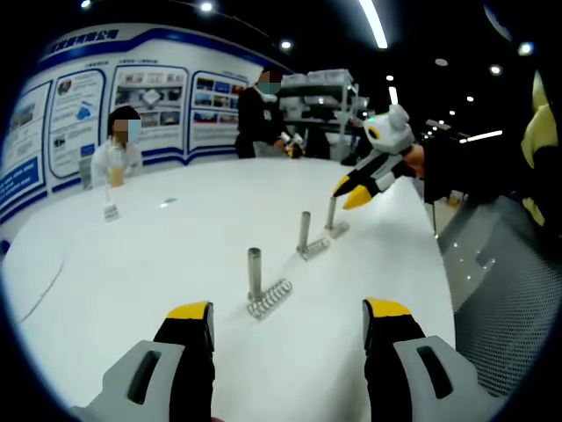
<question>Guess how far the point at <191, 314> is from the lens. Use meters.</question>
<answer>0.081 m</answer>
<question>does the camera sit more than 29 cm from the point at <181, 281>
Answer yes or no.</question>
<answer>No</answer>
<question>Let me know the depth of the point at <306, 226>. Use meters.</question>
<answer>0.245 m</answer>
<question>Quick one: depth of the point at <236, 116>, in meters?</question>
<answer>2.374 m</answer>
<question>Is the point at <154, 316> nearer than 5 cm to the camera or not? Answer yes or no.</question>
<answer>No</answer>
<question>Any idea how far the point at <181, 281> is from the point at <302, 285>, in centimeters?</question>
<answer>14.0 cm</answer>
